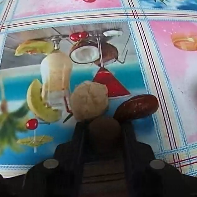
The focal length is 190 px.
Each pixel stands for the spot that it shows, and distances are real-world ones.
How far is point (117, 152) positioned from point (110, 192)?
26 millimetres

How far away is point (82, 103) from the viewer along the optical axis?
0.392 feet

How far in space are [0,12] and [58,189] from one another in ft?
0.65

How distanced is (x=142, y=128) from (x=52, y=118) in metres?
0.06

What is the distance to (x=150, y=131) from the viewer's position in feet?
0.42

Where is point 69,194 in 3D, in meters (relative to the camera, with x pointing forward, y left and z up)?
(0.066, 0.011, -0.037)

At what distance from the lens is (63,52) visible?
15.5cm

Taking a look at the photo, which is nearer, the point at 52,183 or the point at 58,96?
the point at 52,183

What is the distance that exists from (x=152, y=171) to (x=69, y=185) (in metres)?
0.03

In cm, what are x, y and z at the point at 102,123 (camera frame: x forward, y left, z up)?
(10.9, -0.2, -1.5)

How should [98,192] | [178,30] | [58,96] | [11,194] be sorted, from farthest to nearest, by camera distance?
1. [178,30]
2. [58,96]
3. [98,192]
4. [11,194]

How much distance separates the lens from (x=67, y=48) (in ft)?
0.52

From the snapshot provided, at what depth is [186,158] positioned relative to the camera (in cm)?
11.7

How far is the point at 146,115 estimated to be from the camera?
0.388ft

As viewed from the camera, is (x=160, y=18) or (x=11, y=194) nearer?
(x=11, y=194)

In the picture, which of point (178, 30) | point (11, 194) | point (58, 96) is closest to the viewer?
point (11, 194)

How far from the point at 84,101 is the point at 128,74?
0.154 feet

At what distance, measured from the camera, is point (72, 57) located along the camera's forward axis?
15.4cm

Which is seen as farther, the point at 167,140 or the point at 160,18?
the point at 160,18

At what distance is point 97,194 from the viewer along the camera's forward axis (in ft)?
0.35

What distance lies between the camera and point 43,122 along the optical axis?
12.9 centimetres

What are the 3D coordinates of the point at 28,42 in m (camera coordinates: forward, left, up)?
(0.161, 0.064, 0.050)

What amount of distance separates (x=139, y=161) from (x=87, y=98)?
54 mm
